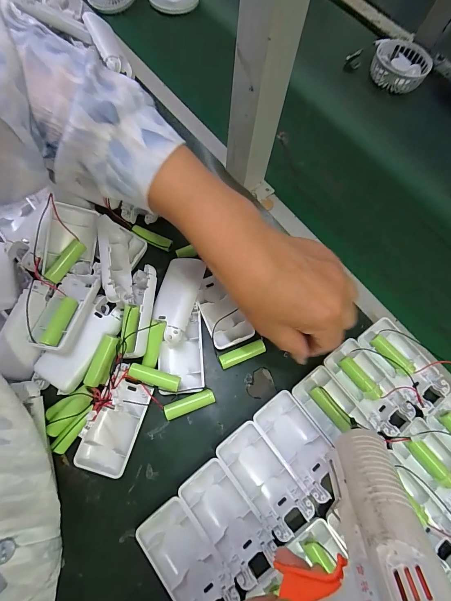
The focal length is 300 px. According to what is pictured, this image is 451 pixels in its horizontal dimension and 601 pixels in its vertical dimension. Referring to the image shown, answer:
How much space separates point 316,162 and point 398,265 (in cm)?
18.1

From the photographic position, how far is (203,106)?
1.865ft

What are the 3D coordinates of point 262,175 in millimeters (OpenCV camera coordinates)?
(48, -163, 387)

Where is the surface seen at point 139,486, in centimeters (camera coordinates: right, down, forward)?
(-7.9, 17.3, 27.5)

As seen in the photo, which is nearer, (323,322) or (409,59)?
(323,322)

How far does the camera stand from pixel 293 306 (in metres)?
0.20

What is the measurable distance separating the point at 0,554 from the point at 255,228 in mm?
278

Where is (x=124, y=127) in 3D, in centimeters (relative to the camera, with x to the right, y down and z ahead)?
(-6.6, -11.3, 19.4)

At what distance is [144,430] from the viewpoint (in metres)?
0.29

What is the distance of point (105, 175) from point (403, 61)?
57.5cm

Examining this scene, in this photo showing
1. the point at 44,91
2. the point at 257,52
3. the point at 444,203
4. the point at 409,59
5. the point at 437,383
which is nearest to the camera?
the point at 44,91

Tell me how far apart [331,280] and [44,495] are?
26.6cm

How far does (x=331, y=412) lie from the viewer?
29.0 cm

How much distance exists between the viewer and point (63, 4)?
1.407 feet

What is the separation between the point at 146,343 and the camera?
0.29m

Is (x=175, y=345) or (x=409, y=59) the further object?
(x=409, y=59)

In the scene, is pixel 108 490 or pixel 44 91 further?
pixel 108 490

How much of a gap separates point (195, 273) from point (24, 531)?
0.814ft

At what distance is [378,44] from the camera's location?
1.661 ft

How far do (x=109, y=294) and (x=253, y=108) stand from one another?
23.6 centimetres

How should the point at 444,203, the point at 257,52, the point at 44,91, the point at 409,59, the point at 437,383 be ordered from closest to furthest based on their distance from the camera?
the point at 44,91
the point at 257,52
the point at 437,383
the point at 444,203
the point at 409,59

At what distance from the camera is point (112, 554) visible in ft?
0.84

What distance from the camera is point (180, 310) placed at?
1.002ft
